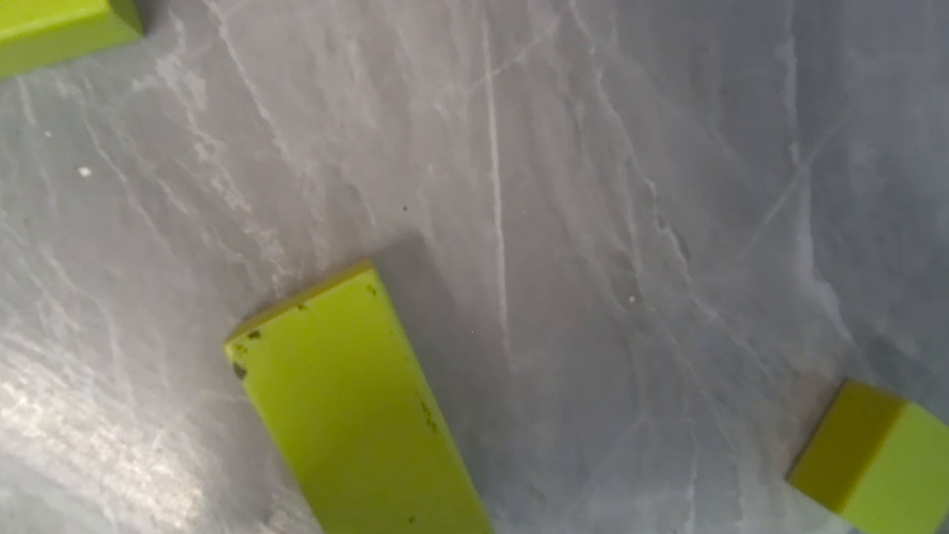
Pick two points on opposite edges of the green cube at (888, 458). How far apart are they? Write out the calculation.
Physical span ~ 3.0 cm
Opposite edges: (848, 522), (922, 407)
Span in pixels = sqrt((922 - 848)**2 + (522 - 407)**2) = 137 px
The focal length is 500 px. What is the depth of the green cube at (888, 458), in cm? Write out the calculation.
Distance = focal length * physical span / span in pixels = 500 * 3.0 / 137 = 10.9 cm
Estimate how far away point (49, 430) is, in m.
0.099
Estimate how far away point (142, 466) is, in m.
0.103
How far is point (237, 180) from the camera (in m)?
0.097
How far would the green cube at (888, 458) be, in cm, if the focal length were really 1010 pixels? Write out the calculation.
Distance = focal length * physical span / span in pixels = 1010 * 3.0 / 137 = 22.1 cm
